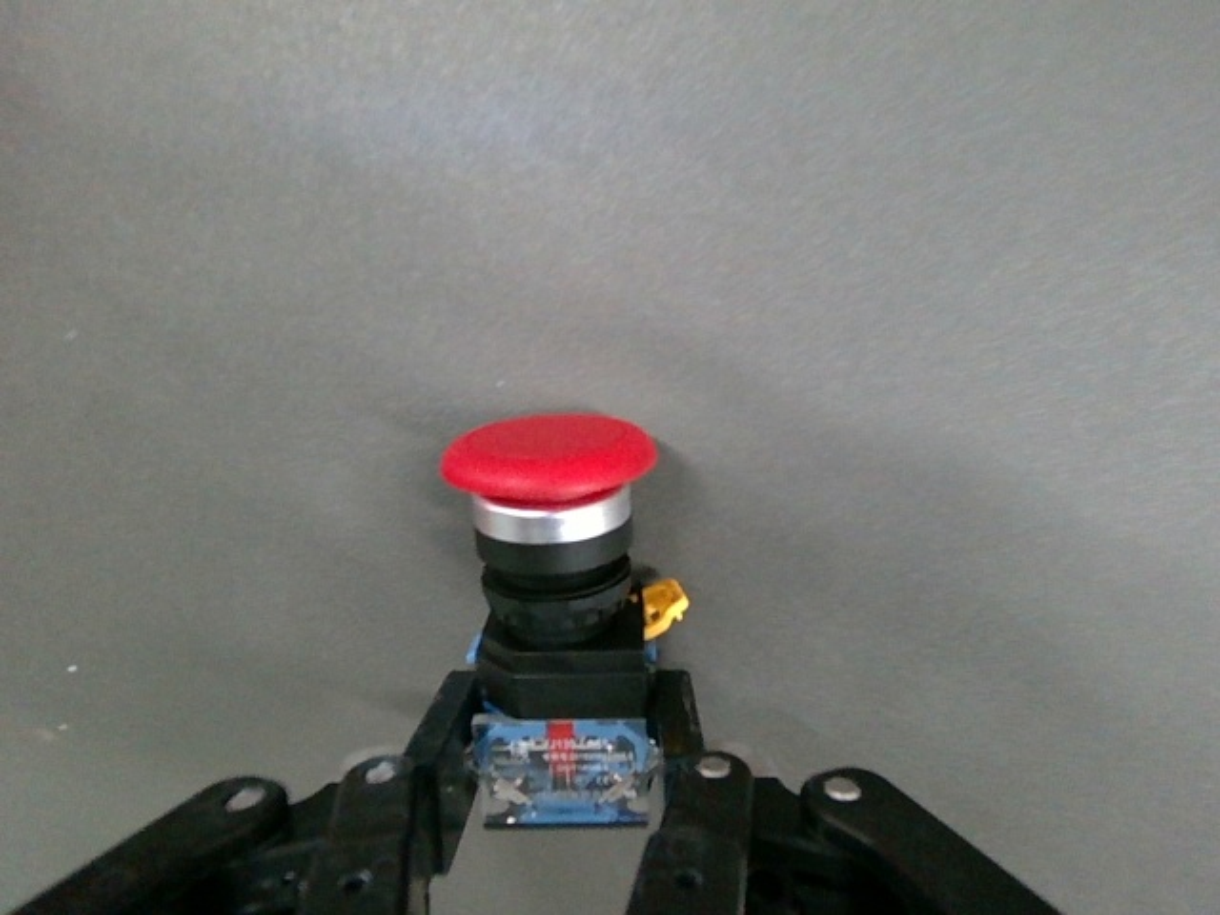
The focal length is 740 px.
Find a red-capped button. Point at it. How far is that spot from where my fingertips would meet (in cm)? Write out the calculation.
Where the fingertips would meet: at (569, 745), depth ≈ 16.4 cm
Red-capped button: at (557, 458), depth ≈ 12.6 cm
Forward = object depth - fingertip depth = 12.6 - 16.4 = -3.8 cm
Right of the fingertips ≈ 0.0 cm
Down from the fingertips ≈ -6.3 cm
Straight-line distance = sqrt(forward^2 + right^2 + down^2) = sqrt((-3.8)^2 + 0.0^2 + (-6.3)^2) = 7.4 cm
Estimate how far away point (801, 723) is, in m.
0.164
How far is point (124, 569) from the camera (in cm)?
16.7
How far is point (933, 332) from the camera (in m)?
0.143
